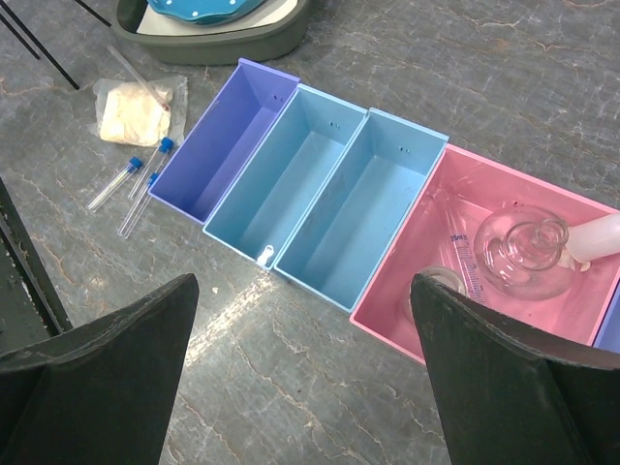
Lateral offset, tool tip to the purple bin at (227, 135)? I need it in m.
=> 0.085m left.
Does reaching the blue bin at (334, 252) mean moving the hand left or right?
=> Right.
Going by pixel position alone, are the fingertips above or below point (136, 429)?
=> Above.
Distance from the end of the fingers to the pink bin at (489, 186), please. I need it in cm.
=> Around 24.7cm.
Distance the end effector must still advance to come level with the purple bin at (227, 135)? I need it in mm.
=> Around 272mm.
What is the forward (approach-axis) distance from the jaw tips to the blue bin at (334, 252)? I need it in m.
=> Around 0.148m.
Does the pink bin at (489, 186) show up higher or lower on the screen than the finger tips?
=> Higher.
